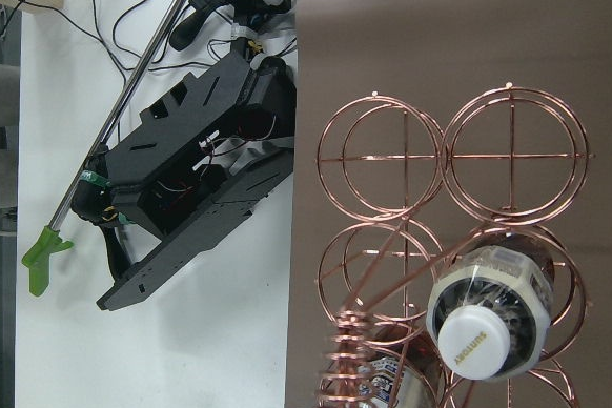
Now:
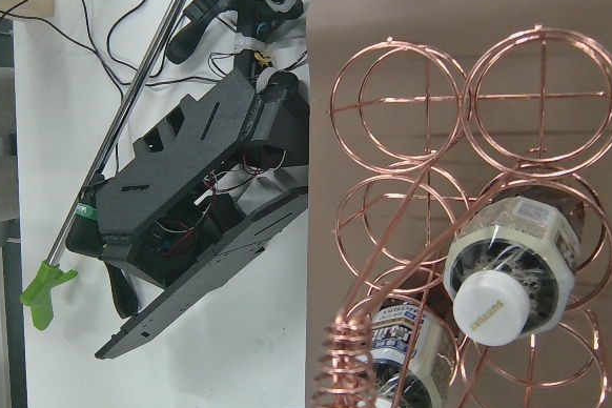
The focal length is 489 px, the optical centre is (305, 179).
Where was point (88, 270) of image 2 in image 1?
[85, 240]
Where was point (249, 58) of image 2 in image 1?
[244, 44]
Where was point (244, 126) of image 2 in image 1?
[241, 93]
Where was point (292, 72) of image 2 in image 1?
[281, 57]
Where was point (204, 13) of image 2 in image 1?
[207, 3]
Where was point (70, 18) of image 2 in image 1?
[79, 10]
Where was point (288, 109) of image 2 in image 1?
[278, 82]
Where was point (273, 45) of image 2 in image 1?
[265, 36]
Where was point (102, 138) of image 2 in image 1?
[104, 118]
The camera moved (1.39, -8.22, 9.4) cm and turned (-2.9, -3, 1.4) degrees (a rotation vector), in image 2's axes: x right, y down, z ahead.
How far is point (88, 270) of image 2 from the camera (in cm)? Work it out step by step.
Same point in image 1: (85, 240)
Lens distortion: small
Without the rotation = (85, 240) rotated by (2.9, 3, -1.4) degrees = (117, 219)
Disparity in y = 219 - 270 = -51 px
Pixels from centre = 219 - 179 = 40 px
Depth = (focal length * move down - pixels from centre * move ahead) / disparity = (489 * (-8.22) - 40 * 9.4) / (-51) = (-4019.58 - 376) / (-51) = -4395.58 / (-51) = 86.2 cm
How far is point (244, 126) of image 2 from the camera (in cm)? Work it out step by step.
Same point in image 1: (241, 93)
Lens distortion: small
Without the rotation = (241, 93) rotated by (2.9, 3, -1.4) degrees = (264, 69)
Disparity in y = 69 - 126 = -57 px
Pixels from centre = 69 - 179 = -110 px
Depth = (focal length * move down - pixels from centre * move ahead) / disparity = (489 * (-8.22) - (-110) * 9.4) / (-57) = (-4019.58 - (-1034)) / (-57) = -2985.58 / (-57) = 52.4 cm
